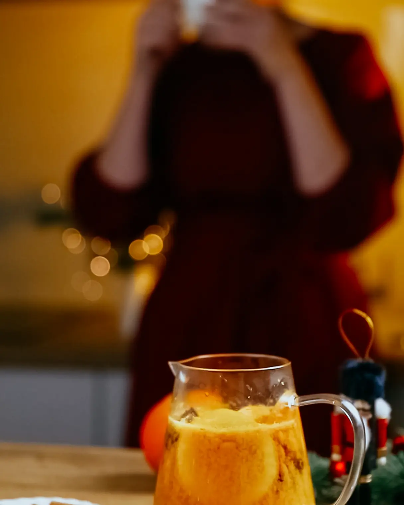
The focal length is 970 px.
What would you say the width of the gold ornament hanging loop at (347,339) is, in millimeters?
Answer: The estimated width of the gold ornament hanging loop at (347,339) is 31 millimeters.
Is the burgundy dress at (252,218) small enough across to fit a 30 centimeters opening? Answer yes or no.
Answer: No
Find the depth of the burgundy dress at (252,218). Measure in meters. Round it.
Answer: In camera coordinates, the burgundy dress at (252,218) has a depth of 1.47 meters.
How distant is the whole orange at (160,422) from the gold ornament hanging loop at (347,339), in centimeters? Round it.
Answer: The whole orange at (160,422) lies at a distance from the gold ornament hanging loop at (347,339) of about 20 centimeters.
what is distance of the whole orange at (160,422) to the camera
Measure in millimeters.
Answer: From the lens, the whole orange at (160,422) is about 928 millimeters away.
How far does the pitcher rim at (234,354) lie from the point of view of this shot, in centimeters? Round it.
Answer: The pitcher rim at (234,354) has a depth from the camera of 85 centimeters.
